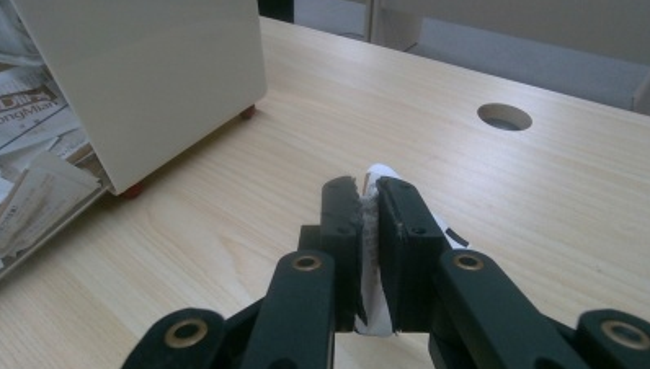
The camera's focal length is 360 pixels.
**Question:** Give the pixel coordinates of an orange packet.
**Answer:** I don't see an orange packet.

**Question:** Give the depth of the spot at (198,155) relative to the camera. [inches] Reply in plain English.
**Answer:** Somewhere near 11.4 inches.

